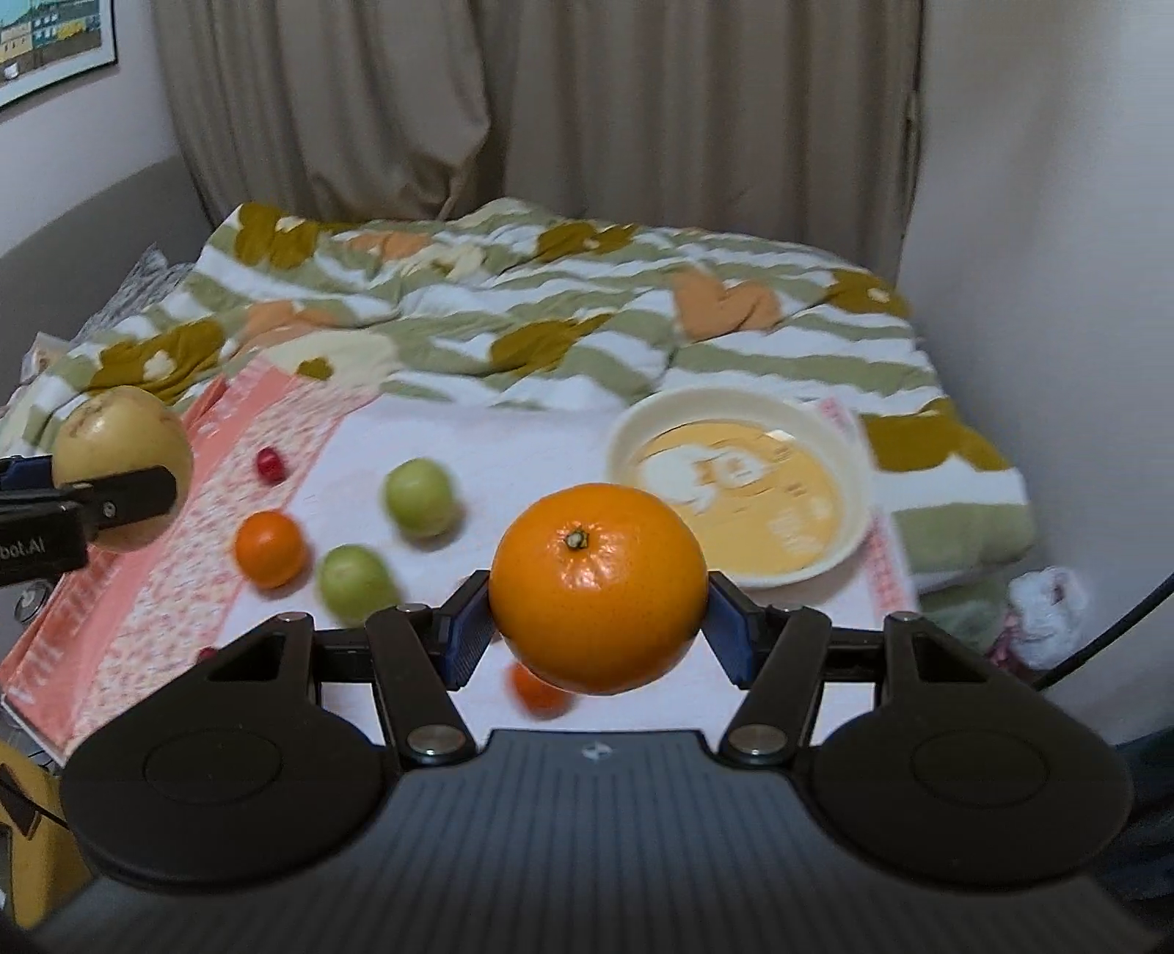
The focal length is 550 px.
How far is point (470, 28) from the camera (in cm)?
99.4
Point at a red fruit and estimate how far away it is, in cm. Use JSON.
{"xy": [268, 464], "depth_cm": 40.9}
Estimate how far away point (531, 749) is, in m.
0.056
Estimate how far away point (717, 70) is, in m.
1.092
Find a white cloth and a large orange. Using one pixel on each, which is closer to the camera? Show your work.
White cloth: pixel (513, 448), depth ≈ 44.6 cm
Large orange: pixel (596, 587), depth ≈ 11.3 cm
Comparison: 11.3 < 44.6
Answer: large orange
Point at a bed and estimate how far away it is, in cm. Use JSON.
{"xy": [513, 293], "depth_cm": 103.5}
